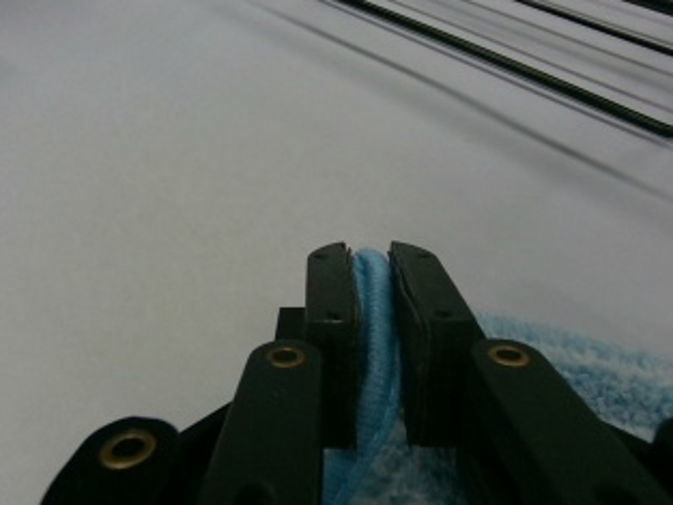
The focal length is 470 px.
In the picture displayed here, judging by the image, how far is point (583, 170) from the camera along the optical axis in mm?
175

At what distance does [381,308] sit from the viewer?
9.4 centimetres

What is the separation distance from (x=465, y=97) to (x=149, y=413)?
6.78 inches

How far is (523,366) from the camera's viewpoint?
0.069 meters

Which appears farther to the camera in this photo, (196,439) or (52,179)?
(52,179)

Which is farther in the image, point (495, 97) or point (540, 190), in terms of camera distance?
point (495, 97)

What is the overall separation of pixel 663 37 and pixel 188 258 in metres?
0.221

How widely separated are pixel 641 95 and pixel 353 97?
11.7 centimetres

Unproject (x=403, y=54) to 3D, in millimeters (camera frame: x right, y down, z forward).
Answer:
(31, -92, 217)

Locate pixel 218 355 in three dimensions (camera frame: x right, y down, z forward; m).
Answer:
(-0.040, 0.035, 0.156)

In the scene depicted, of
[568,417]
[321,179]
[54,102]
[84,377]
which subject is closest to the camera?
[568,417]

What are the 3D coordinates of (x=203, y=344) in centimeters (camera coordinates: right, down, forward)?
(-4.6, 3.2, 15.9)

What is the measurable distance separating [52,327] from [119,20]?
185mm

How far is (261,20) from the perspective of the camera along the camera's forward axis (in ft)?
0.797

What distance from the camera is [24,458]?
14.6cm

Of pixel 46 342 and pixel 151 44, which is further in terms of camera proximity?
pixel 151 44

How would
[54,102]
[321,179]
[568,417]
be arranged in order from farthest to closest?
[54,102] → [321,179] → [568,417]

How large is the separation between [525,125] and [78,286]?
0.186 meters

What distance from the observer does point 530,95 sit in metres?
0.196

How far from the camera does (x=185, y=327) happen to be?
0.162 meters

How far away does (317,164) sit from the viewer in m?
0.191

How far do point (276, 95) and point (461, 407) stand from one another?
0.574 ft

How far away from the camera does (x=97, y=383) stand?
15.6cm
